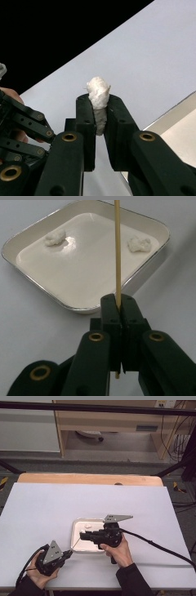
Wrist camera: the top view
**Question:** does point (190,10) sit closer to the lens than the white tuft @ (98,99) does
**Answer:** nope

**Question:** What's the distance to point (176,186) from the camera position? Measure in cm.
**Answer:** 4.8cm

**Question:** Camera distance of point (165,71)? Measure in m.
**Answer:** 0.292m

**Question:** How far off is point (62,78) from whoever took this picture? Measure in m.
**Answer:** 0.434m

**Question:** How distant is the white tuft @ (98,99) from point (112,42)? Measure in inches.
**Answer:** 14.9in

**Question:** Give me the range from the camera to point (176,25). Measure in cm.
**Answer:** 37.3cm

